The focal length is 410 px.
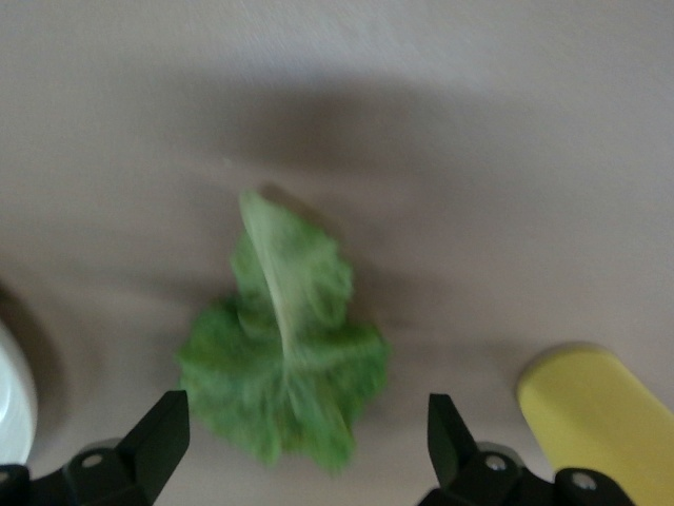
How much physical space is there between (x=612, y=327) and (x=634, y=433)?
6.0cm

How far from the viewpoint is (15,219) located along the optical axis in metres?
0.202

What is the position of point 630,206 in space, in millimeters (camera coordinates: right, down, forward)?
(141, -24, 196)

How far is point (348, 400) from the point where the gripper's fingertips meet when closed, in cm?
7.7

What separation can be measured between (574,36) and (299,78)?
0.382ft

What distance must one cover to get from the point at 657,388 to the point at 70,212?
340 millimetres

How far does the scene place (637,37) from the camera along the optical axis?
0.168 meters

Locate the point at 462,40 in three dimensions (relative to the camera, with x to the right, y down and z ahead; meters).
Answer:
(0.052, -0.090, 0.170)

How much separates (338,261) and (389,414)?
0.356 ft

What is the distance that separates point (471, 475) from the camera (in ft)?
0.327

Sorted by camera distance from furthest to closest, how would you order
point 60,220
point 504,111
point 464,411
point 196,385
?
point 464,411
point 196,385
point 60,220
point 504,111

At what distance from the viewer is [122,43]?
17.1 centimetres

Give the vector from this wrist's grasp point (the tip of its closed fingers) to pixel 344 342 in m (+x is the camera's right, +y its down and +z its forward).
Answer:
(0.014, -0.014, 0.049)

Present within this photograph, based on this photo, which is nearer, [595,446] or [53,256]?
[595,446]

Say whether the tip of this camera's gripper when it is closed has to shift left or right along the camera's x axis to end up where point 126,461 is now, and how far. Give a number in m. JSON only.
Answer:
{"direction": "left", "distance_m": 0.048}

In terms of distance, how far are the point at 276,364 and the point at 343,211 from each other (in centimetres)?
8.9

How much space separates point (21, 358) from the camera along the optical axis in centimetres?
21.8

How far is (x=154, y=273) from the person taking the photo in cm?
21.3

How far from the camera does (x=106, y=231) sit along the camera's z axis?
0.204 meters

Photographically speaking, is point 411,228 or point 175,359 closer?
point 411,228

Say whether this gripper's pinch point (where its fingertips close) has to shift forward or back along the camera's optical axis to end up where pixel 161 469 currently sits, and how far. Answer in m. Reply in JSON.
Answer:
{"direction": "back", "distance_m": 0.037}

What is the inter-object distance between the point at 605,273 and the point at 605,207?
37mm

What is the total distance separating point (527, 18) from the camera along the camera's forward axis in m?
0.166

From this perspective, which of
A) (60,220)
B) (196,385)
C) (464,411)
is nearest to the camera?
(60,220)

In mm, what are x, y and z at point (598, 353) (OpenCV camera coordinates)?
(146, 56, 228)

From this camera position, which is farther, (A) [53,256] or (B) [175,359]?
(B) [175,359]

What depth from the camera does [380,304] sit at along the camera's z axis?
0.219 meters
